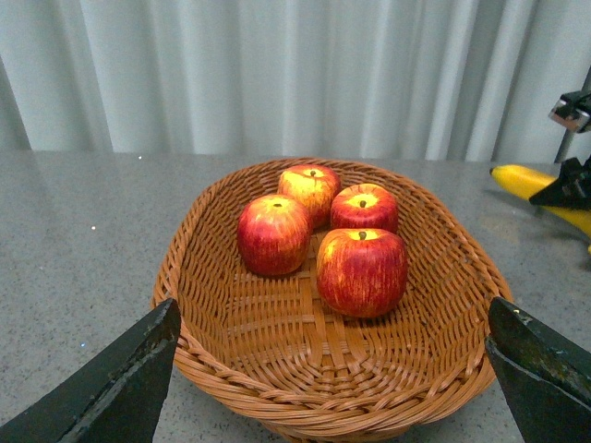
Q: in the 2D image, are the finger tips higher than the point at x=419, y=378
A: yes
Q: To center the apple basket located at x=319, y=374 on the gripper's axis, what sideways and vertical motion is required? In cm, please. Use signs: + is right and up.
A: [0.7, -14.0]
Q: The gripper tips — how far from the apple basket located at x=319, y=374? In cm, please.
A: 16.5
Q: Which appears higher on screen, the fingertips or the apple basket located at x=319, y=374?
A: the fingertips
